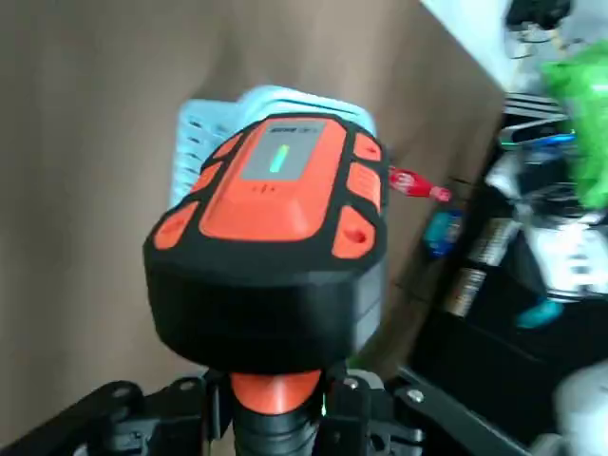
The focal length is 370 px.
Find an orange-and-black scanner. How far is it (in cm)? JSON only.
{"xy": [264, 265], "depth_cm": 7.9}
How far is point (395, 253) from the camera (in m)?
1.114
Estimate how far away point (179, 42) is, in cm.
45.2
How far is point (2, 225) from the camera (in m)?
0.392
